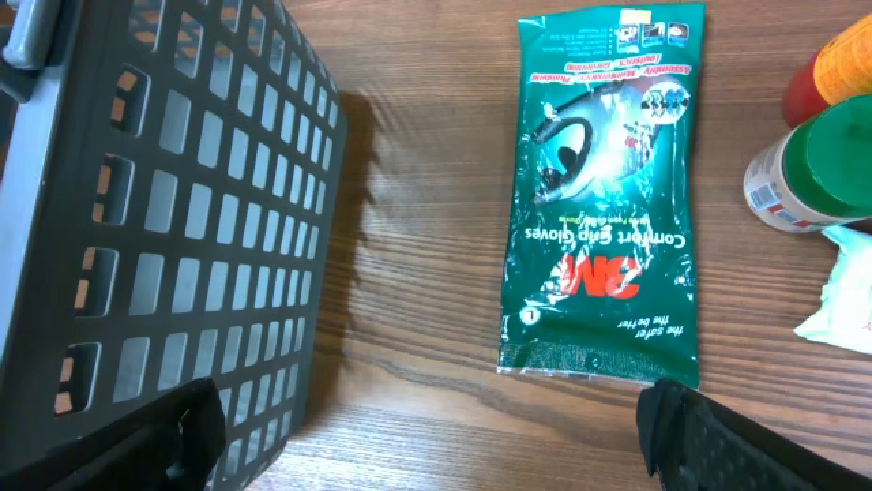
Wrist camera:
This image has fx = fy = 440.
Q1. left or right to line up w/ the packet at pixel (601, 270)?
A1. Right

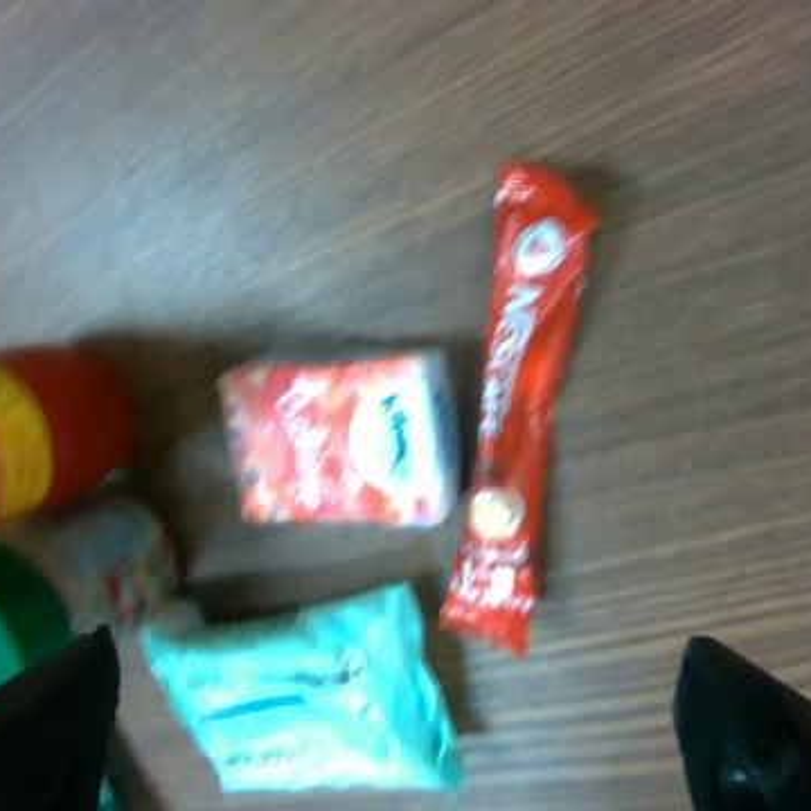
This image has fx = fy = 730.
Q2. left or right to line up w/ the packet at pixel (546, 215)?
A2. Right

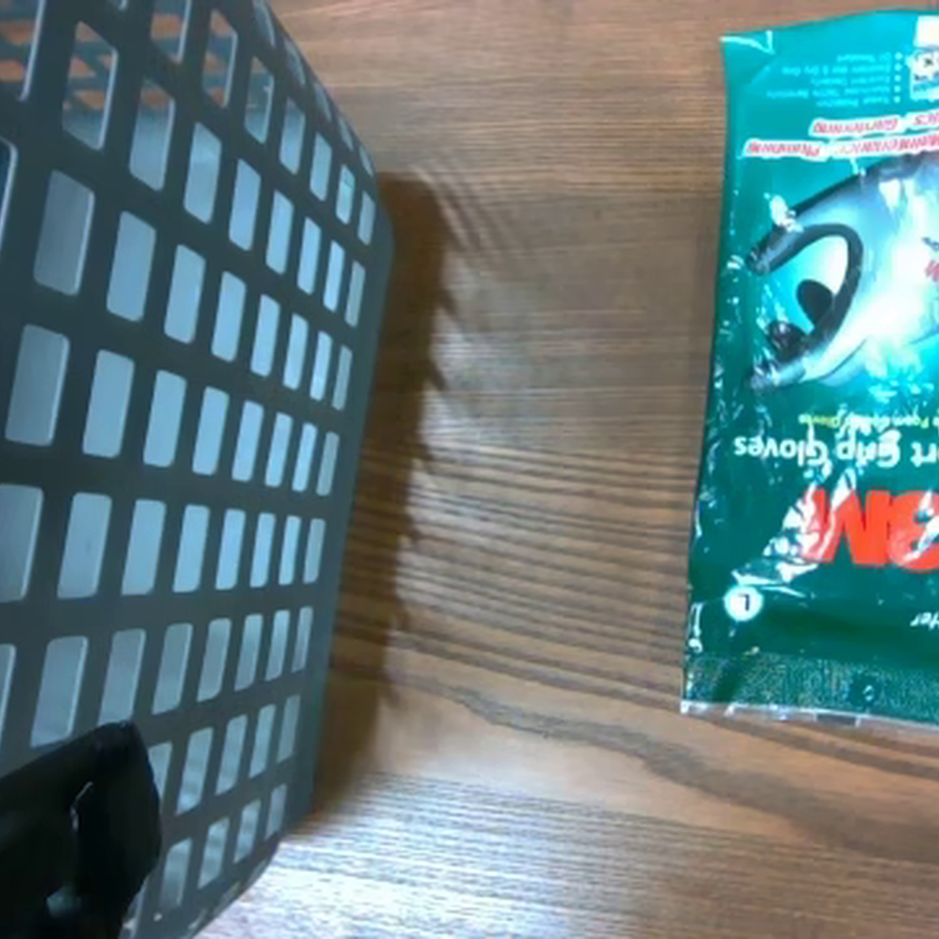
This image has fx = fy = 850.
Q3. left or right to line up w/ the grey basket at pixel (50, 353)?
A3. Left

